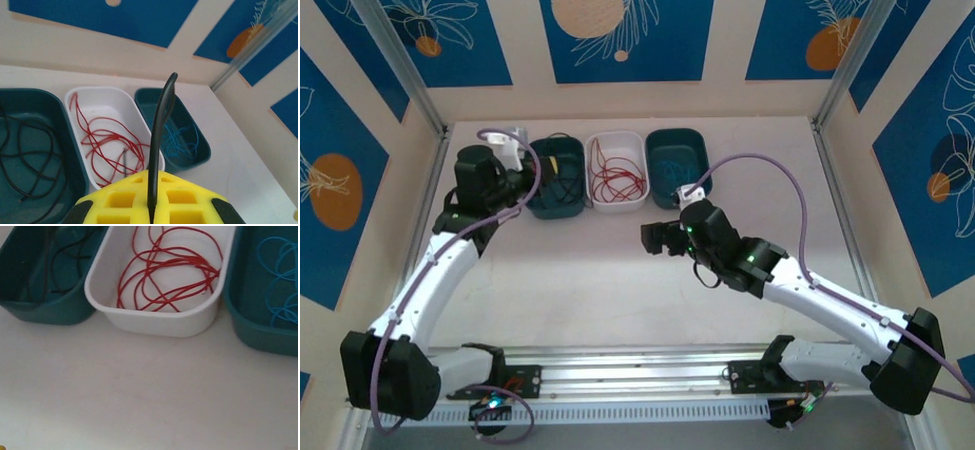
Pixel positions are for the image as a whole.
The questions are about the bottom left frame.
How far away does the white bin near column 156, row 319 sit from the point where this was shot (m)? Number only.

0.310

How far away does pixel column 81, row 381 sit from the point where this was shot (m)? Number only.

0.355

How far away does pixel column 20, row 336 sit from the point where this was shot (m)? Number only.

0.419

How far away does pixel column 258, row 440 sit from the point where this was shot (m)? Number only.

0.273

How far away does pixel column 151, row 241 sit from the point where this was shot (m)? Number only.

0.446

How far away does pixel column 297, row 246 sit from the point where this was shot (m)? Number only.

0.374

